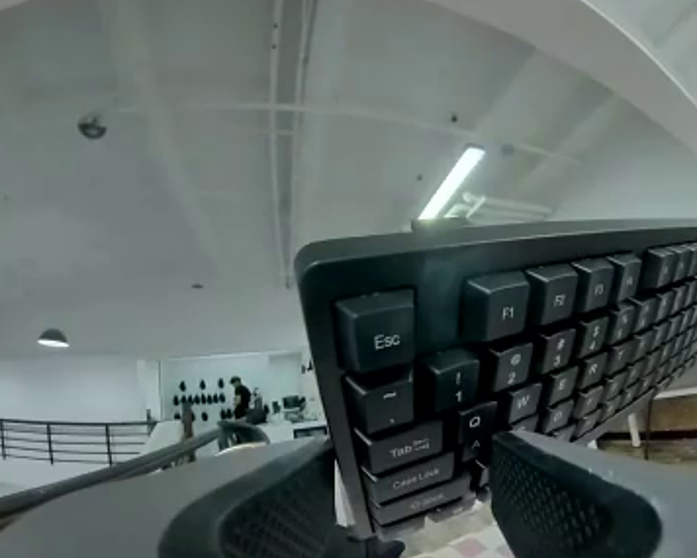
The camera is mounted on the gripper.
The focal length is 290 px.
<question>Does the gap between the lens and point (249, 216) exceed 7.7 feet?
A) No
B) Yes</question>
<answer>B) Yes</answer>
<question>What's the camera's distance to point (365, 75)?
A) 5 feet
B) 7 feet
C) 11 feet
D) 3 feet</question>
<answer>B) 7 feet</answer>
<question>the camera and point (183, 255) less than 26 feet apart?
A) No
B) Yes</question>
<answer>B) Yes</answer>
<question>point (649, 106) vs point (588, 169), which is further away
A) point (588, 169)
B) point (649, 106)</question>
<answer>A) point (588, 169)</answer>
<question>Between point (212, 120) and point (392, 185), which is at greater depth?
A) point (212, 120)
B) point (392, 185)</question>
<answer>B) point (392, 185)</answer>
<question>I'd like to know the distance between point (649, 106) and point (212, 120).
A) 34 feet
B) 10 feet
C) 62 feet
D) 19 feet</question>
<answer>B) 10 feet</answer>
